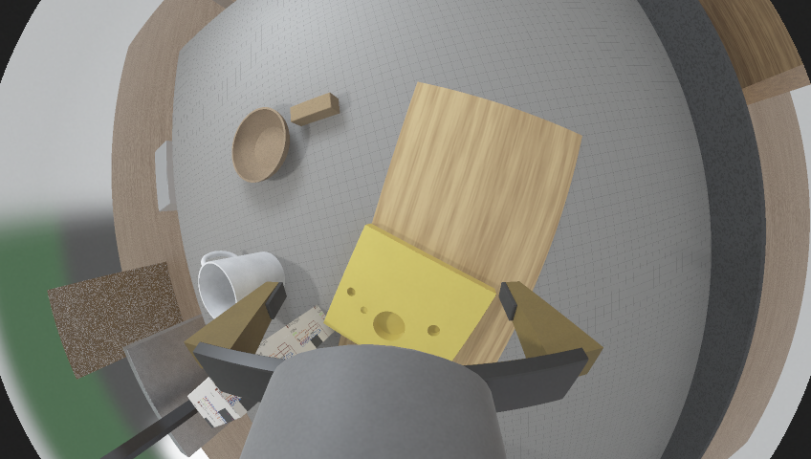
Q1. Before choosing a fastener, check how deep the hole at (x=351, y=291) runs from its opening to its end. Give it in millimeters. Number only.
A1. 8

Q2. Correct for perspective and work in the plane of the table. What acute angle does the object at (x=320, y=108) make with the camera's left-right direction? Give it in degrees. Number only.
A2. 9

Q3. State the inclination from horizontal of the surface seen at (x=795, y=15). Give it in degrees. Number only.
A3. 90

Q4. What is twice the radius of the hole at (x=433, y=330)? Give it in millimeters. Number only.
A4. 19

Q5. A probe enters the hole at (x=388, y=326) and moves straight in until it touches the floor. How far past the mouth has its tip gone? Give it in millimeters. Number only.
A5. 20

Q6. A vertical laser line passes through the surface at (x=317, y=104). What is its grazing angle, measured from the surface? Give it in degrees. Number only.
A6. 90

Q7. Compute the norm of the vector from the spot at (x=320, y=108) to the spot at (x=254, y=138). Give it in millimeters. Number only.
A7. 161

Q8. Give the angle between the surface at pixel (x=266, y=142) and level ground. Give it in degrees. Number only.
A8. 0

